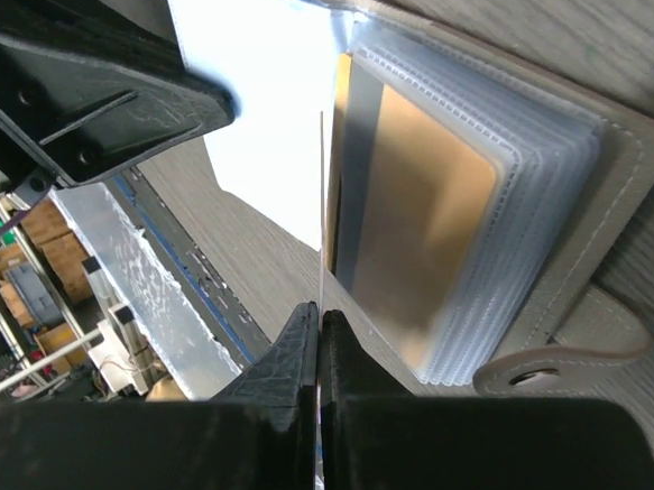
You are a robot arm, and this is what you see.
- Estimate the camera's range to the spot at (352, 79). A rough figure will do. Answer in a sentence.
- The z-distance from the camera to the spot at (352, 79) is 121 millimeters.
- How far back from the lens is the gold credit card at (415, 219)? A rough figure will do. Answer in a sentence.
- From the viewpoint of this photo, the gold credit card at (415, 219) is 120 millimeters away.
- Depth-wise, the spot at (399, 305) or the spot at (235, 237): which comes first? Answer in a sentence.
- Out of the spot at (399, 305) and the spot at (235, 237), closest to the camera is the spot at (399, 305).
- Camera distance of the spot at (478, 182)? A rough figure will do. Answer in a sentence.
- The spot at (478, 182) sits 98 millimeters from the camera.
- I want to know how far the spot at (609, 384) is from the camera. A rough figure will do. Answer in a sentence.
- From the viewpoint of this photo, the spot at (609, 384) is 123 millimeters away.
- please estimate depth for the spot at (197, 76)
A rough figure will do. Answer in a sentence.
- As far as I can tell, the spot at (197, 76) is 175 millimeters from the camera.
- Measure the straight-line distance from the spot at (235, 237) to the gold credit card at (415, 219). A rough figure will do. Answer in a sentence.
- The 3D distance between the spot at (235, 237) and the gold credit card at (415, 219) comes to 181 millimeters.
